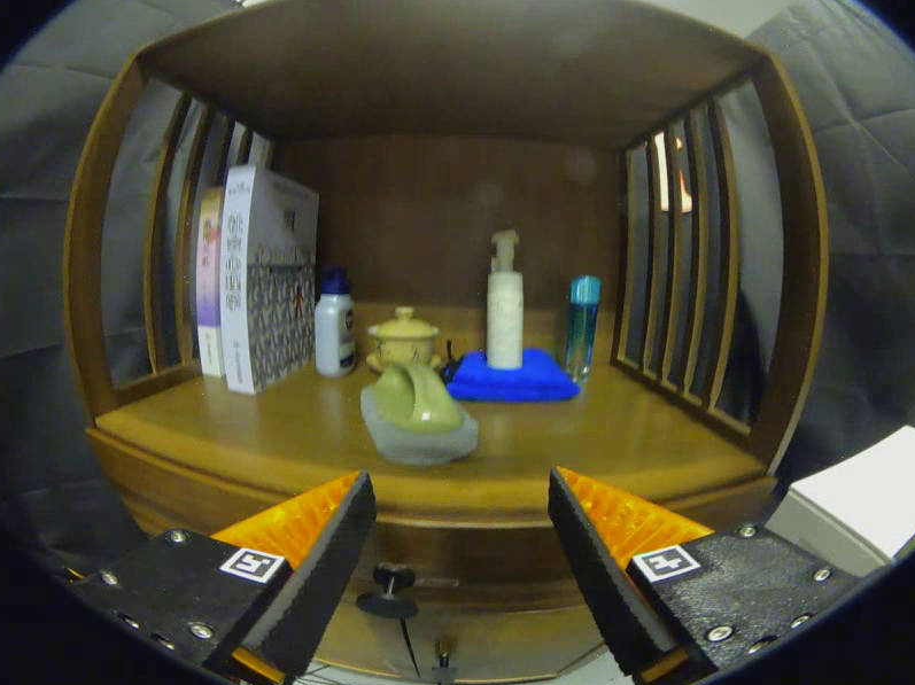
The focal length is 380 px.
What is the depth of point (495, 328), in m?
0.44
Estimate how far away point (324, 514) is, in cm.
10.8
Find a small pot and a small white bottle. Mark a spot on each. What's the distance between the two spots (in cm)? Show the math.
Small pot: at (406, 334), depth ≈ 39.8 cm
Small white bottle: at (335, 305), depth ≈ 38.9 cm
Gap across the image ≈ 8.4 cm
Depth gap = 39.8 − 38.9 = 0.9 cm
Total distance = √(gap across the image² + depth gap²) = √(8.4² + 0.9²) = 8.4 cm
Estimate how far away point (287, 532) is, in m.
0.09
